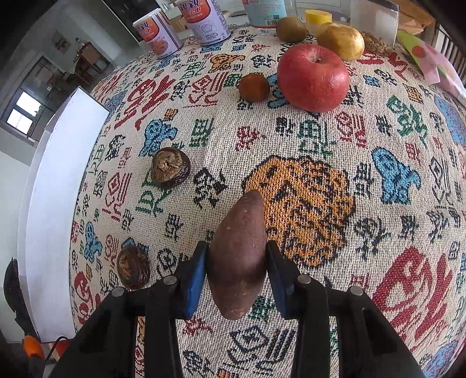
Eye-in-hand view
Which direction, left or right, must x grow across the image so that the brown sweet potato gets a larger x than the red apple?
Left.

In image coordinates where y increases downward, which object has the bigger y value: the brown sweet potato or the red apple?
The brown sweet potato.

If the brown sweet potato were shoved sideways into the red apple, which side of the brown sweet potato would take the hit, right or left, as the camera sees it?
Right.

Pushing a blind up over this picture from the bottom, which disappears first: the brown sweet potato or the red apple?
The brown sweet potato.

